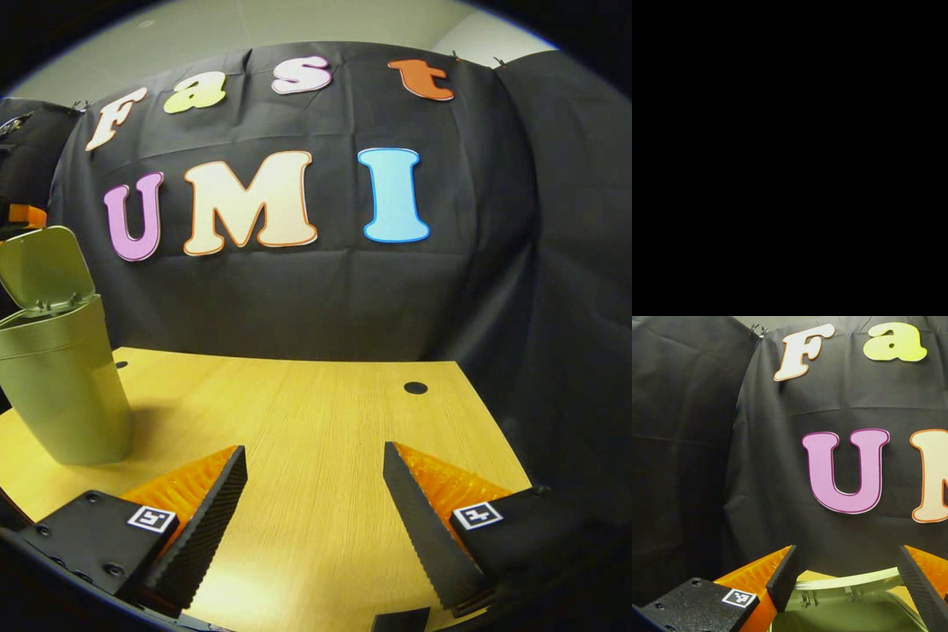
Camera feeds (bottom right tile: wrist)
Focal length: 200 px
range to the spot at x=934, y=468 (inches): 17
range to the spot at x=791, y=427 (inches): 28
range to the spot at x=913, y=408 (inches): 18
